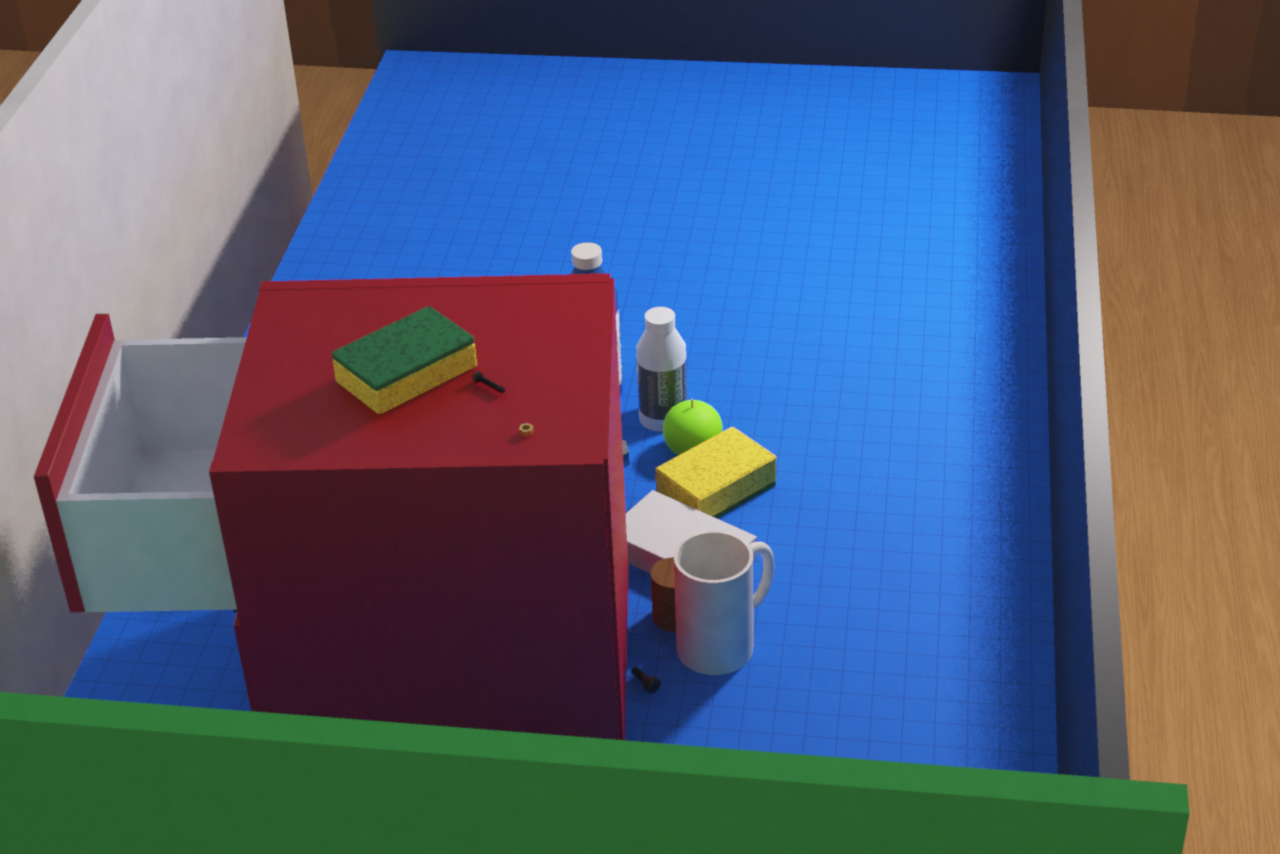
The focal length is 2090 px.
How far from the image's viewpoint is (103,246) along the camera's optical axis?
2.270 meters

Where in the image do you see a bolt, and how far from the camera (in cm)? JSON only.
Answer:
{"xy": [487, 382], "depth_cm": 165.5}

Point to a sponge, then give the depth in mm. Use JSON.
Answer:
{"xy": [718, 474], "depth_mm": 2032}

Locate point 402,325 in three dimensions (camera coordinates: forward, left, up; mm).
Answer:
(1680, 191, 82)

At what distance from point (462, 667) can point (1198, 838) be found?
4.347ft

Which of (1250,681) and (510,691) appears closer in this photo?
(510,691)

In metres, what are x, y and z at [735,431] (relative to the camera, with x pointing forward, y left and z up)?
(2.086, -0.095, -0.004)

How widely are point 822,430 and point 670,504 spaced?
217 mm

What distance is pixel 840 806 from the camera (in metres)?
1.094

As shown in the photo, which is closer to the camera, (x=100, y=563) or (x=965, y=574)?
(x=100, y=563)

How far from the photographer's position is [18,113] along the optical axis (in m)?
2.039

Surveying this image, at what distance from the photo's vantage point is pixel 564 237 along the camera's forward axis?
2454mm

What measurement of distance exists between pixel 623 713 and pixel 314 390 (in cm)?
38.6

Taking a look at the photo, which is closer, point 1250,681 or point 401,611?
point 401,611

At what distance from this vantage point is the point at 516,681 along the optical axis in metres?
1.716

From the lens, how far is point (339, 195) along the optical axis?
2547mm

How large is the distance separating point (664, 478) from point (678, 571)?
9.14 inches

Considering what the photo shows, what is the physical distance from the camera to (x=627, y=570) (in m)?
1.951

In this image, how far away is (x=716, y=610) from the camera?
5.970 feet
